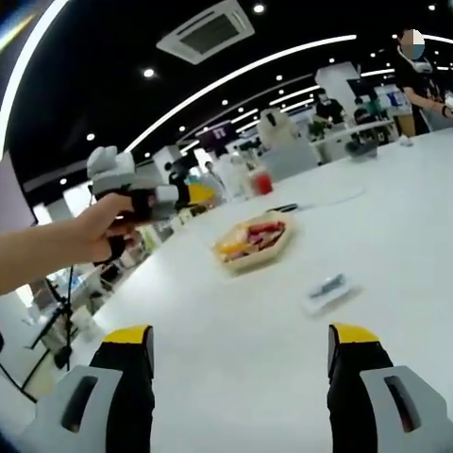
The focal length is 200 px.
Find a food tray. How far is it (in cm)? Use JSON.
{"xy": [258, 259], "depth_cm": 37.7}
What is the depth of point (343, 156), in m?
2.334
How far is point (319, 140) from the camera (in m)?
2.624
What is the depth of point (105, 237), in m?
0.220
